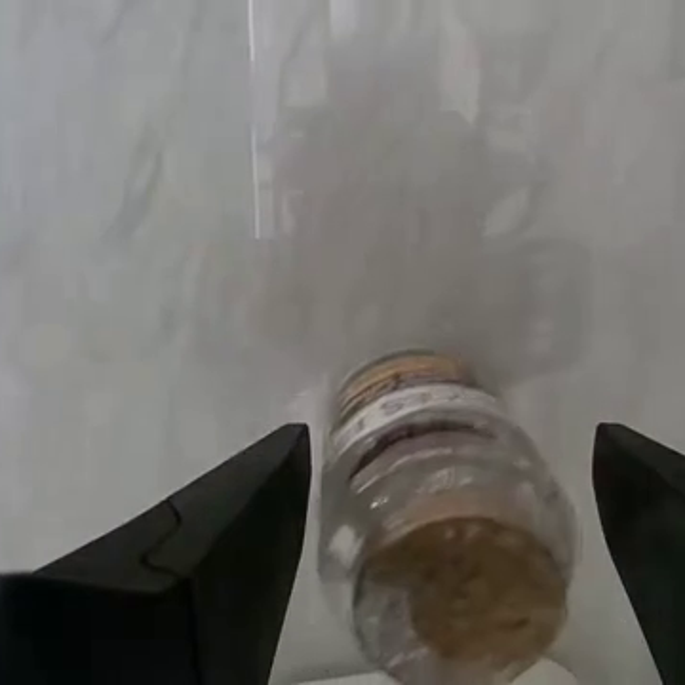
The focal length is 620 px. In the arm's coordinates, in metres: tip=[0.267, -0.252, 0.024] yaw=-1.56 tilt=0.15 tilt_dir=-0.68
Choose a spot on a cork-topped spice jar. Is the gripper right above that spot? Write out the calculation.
Cork-topped spice jar: pixel (444, 524)
Where the gripper would land: (459, 455)
Error right in the image ≈ -0.008 m
Error up in the image ≈ 0.004 m
Image right, in the arm's axes = (cos(yaw), sin(yaw)) = (cos(-1.56), sin(-1.56)) = (0.011, -1.000)
Image up, in the arm's axes = (-sin(yaw), cos(yaw)) = (1.000, 0.011)
Move = error right · image right + error up · image up = -0.008 · (0.011, -1.000) + 0.004 · (1.000, 0.011) = (0.004, 0.008) m
Target = tip + move = (0.267, -0.252) + (0.004, 0.008) = (0.271, -0.244) m
Length of the move = √(0.004² + 0.008²) = 0.009 m
Lined up (within 0.02 m)? 0.009 < 0.02, so yes
